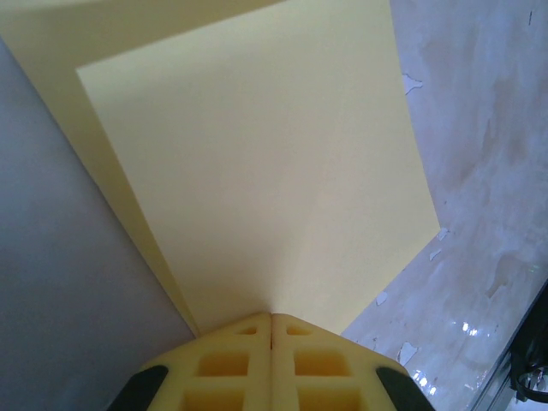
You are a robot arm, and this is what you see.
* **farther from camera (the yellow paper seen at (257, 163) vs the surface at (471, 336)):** the surface at (471, 336)
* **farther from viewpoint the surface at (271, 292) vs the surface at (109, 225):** the surface at (271, 292)
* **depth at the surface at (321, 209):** 99 millimetres
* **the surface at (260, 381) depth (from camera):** 60 millimetres
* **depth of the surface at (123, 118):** 61 millimetres
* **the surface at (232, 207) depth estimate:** 80 millimetres
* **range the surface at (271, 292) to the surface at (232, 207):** 28 millimetres
